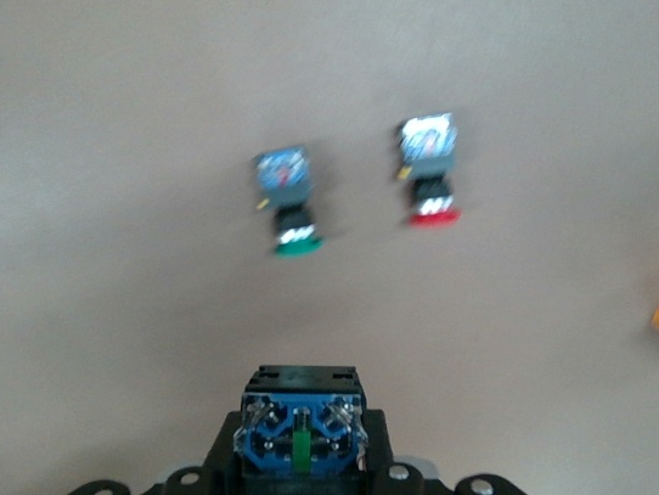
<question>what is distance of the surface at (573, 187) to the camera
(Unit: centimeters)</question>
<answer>Somewhere near 36.6 centimeters.</answer>
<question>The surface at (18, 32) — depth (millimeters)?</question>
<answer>The camera is 340 millimeters from the surface at (18, 32).</answer>
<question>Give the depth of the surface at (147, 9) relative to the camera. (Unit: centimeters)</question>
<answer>I'd estimate 33.5 centimeters.</answer>
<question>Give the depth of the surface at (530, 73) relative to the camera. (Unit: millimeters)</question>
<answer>About 343 millimeters.</answer>
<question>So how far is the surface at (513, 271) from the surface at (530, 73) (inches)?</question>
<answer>The distance is about 6.0 inches.</answer>
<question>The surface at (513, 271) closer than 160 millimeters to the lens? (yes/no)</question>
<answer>no</answer>
